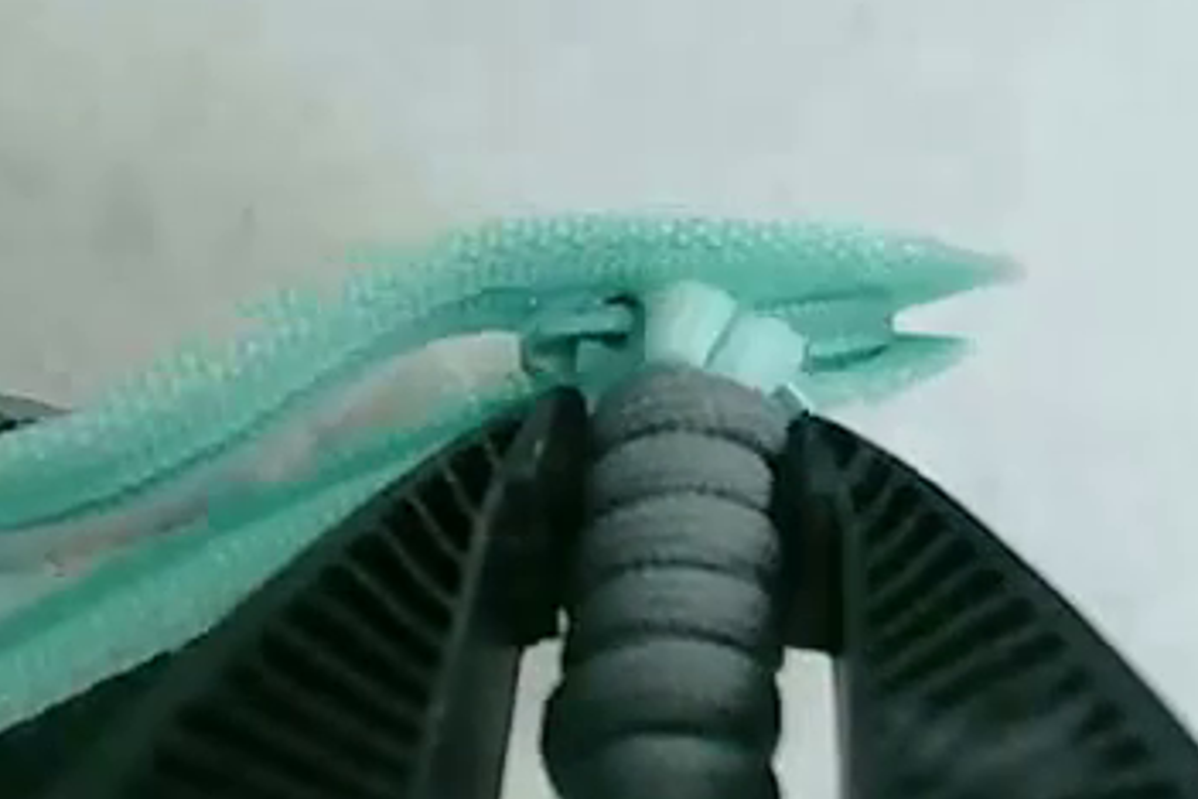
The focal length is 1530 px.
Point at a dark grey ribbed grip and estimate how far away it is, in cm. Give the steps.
Position in the image: (667, 718)
Edges: (570, 608), (775, 612)
Size in pixels = sqrt((775 - 570)^2 + (612 - 608)^2) = 205 px
True size ≈ 1.7 cm
Depth = focal length * true size / size in pixels = 1530 * 1.7 / 205 = 12.7 cm
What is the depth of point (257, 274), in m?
0.329
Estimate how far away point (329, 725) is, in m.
0.095
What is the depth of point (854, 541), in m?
0.118
